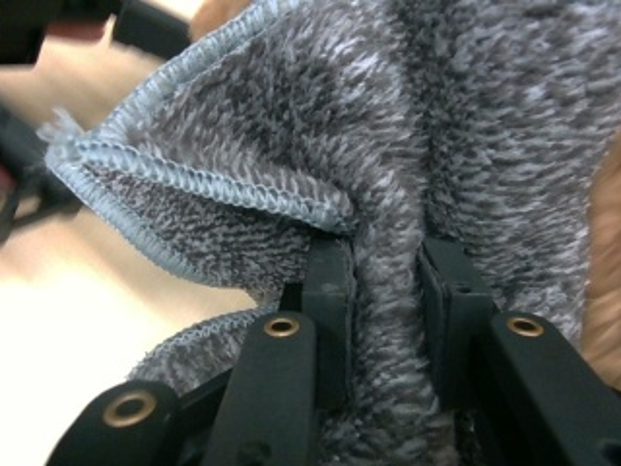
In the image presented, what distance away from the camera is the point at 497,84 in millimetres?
80

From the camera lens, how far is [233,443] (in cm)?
4.9

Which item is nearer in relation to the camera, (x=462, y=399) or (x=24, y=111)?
(x=462, y=399)

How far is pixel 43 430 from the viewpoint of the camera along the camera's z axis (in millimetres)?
164

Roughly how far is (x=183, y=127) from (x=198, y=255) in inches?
1.17

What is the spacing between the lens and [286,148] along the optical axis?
0.095 meters

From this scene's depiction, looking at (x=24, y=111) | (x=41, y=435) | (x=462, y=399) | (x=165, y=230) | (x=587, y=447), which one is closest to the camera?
(x=587, y=447)

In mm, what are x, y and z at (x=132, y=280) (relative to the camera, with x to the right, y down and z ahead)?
(-76, 20, 186)

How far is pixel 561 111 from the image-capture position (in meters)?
0.079

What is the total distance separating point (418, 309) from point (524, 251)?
0.028m

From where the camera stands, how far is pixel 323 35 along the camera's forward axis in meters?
0.088

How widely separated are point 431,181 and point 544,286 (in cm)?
3.4

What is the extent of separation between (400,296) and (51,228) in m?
0.170

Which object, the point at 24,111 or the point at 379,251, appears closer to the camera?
the point at 379,251

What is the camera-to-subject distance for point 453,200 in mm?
91

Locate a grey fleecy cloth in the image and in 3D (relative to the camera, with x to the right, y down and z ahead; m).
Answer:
(433,125), at (0.027, -0.023, 0.090)

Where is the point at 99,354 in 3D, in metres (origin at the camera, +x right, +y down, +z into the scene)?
(-0.084, 0.049, 0.175)

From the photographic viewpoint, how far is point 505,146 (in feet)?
0.273
